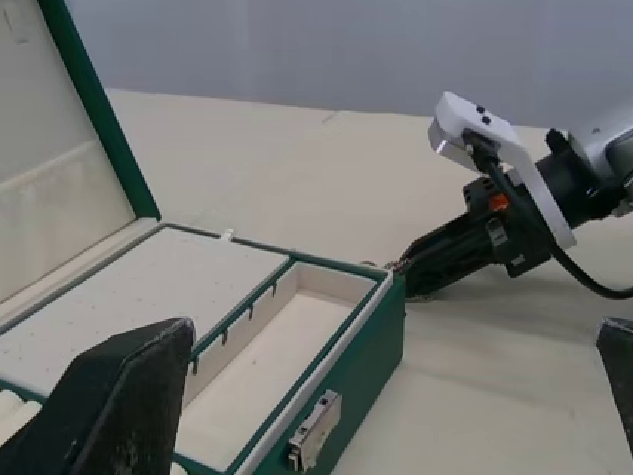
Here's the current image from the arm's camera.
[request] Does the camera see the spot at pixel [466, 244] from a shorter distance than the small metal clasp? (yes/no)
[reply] no
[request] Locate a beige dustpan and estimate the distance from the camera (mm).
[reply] no beige dustpan in view
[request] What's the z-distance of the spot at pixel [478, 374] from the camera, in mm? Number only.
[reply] 317
